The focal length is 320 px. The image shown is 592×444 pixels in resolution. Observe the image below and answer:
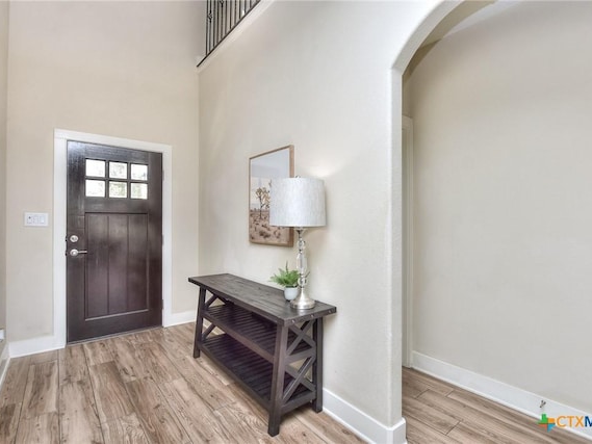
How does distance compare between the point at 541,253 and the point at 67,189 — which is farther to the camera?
the point at 67,189

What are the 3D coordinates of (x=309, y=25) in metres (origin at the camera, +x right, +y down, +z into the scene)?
(0.09, -1.34, 2.19)

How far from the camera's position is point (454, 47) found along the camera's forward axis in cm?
234

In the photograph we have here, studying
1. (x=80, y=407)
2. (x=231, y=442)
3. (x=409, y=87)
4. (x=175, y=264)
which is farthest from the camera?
(x=175, y=264)

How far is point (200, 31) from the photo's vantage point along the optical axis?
380 cm

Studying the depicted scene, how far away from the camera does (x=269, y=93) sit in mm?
2553

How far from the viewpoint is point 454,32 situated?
234cm

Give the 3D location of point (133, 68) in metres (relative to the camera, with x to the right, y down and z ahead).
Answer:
(-1.70, -1.61, 3.33)

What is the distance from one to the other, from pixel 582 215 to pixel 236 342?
8.20 feet

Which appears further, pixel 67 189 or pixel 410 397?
pixel 67 189

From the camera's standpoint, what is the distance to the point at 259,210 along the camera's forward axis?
8.67 feet

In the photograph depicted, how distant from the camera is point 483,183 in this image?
7.20 ft

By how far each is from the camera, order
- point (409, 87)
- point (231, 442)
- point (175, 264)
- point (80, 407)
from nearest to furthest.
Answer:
point (231, 442) < point (80, 407) < point (409, 87) < point (175, 264)

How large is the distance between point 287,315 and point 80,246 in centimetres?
237

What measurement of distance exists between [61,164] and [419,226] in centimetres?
322

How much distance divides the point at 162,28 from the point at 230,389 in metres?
3.68

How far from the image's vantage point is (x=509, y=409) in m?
2.01

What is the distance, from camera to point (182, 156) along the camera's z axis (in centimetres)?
363

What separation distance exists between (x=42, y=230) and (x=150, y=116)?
1.51m

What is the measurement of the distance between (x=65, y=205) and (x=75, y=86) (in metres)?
1.13

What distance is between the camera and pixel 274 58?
252 cm

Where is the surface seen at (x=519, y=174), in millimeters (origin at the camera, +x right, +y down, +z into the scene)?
(1409, -302, 2030)
